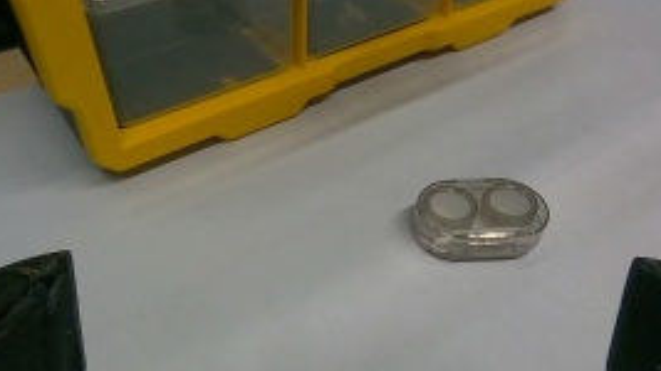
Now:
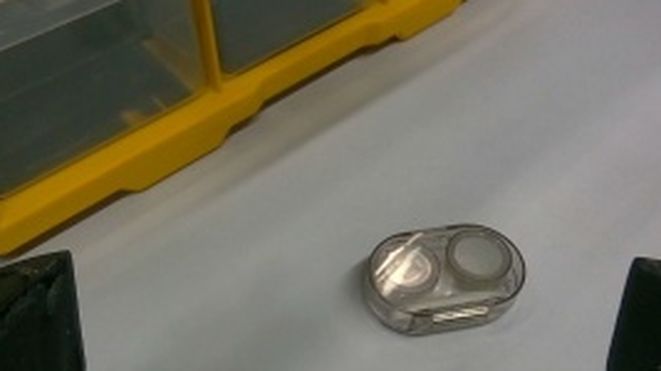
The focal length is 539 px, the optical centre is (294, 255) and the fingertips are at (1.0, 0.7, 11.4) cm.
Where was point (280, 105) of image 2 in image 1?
[349, 89]
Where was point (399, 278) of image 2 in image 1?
[442, 212]
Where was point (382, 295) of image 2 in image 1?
[426, 225]
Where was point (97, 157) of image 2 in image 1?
[202, 106]
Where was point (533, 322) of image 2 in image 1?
[554, 262]
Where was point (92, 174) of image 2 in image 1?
[198, 116]
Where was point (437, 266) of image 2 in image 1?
[475, 206]
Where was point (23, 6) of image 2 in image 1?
out of view
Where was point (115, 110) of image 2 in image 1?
[217, 75]
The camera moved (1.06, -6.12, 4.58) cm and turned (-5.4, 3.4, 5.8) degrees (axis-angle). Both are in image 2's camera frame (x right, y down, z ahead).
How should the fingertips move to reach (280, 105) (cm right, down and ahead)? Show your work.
Match in image 1: (349, 89)
Lens distortion: small
Corrected for the turn = (349, 89) rotated by (5.4, -3.4, -5.8) degrees = (298, 29)
Shift in y = 29 - 105 = -76 px
Pixels from centre = 29 - 255 = -226 px
Depth = (focal length × move down - pixels from centre × move ahead) / shift = (539 × (-6.12) - (-226) × 4.58) / (-76) = (-3298.68 - (-1035.08)) / (-76) = -2263.6 / (-76) = 29.8 cm
Right of the camera = (x - centre x) × depth / focal length = (280 - 294) × 29.8 / 539 = -0.8 cm
Down from the camera = (y - centre y) × depth / focal length = (105 - 255) × 29.8 / 539 = -8.3 cm
From the fingertips = (right, down, depth) - fingertips = (-0.8, -8.3, 29.8) - (1.0, 0.7, 11.4) = (-1.8, -9.0, 18.4) cm
Between the fingers? no
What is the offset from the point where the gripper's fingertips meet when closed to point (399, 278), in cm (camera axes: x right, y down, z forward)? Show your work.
Match in image 1: (442, 212)
Lens distortion: small
Corrected for the turn = (442, 212) rotated by (5.4, -3.4, -5.8) degrees = (402, 148)
Shift in y = 148 - 278 = -130 px
Pixels from centre = 148 - 255 = -107 px
Depth = (focal length × move down - pixels from centre × move ahead) / shift = (539 × (-6.12) - (-107) × 4.58) / (-130) = (-3298.68 - (-490.06)) / (-130) = -2808.62 / (-130) = 21.6 cm
Right of the camera = (x - centre x) × depth / focal length = (399 - 294) × 21.6 / 539 = 4.2 cm
Down from the camera = (y - centre y) × depth / focal length = (278 - 255) × 21.6 / 539 = 0.9 cm
From the fingertips = (right, down, depth) - fingertips = (4.2, 0.9, 21.6) - (1.0, 0.7, 11.4) = (3.2, 0.2, 10.2) cm
Between the fingers? no
